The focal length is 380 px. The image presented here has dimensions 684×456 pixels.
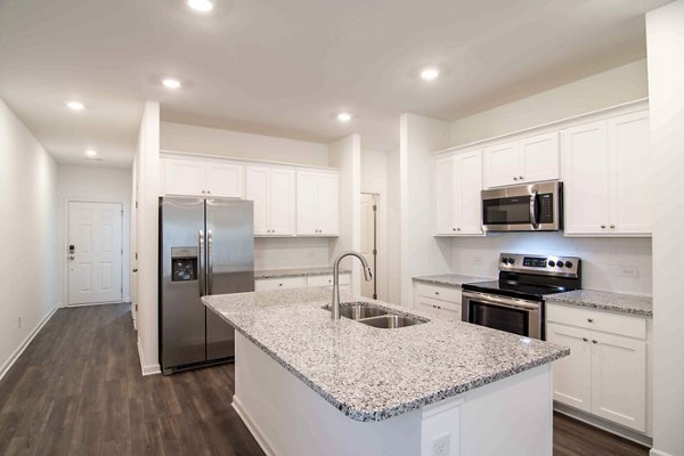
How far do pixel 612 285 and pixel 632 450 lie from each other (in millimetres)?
1172

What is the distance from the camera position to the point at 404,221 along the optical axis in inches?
160

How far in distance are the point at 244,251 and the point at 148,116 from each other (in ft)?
5.29

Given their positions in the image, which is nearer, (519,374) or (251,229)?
(519,374)

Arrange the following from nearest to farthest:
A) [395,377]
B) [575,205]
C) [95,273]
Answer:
[395,377], [575,205], [95,273]

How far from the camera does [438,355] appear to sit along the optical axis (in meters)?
1.45

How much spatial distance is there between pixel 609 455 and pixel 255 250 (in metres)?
3.88

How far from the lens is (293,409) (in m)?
2.02

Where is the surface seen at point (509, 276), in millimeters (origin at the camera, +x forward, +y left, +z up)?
(3658, -1614, -468)

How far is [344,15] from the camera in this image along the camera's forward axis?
89.6 inches

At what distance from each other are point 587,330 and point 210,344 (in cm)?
335

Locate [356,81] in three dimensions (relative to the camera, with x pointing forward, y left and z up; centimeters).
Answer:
(325, -12, 126)

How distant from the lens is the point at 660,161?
2.18 metres

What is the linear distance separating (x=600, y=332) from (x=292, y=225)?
10.9 ft

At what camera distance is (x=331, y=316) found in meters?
2.09

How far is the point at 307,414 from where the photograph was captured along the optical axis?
1.88m

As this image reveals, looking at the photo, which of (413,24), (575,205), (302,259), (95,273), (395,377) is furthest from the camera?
(95,273)

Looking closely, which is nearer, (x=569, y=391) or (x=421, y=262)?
(x=569, y=391)

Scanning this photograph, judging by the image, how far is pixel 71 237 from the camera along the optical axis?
6.92 metres

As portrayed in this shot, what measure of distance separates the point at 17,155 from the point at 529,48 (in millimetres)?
5133

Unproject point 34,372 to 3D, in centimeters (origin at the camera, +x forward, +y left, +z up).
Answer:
(370, 300, -141)

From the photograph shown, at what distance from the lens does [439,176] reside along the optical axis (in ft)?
13.6
